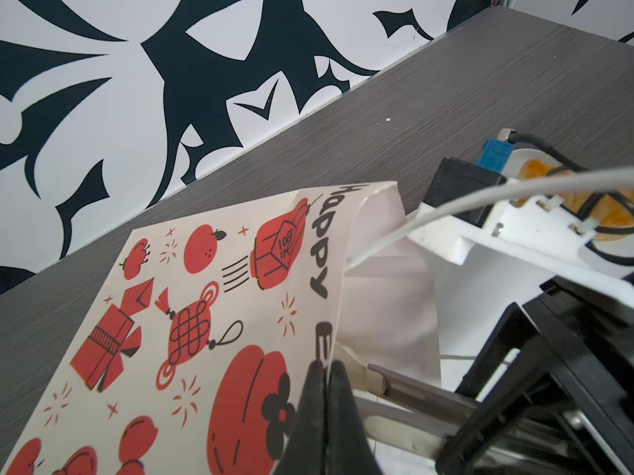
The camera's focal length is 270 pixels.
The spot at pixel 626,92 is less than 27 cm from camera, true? no
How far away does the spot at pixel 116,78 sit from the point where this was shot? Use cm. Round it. 34 cm
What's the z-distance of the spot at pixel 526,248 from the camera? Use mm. 112 mm
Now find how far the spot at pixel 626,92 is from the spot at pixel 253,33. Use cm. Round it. 56 cm
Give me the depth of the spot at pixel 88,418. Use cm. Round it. 18 cm
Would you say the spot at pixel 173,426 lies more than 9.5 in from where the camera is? no
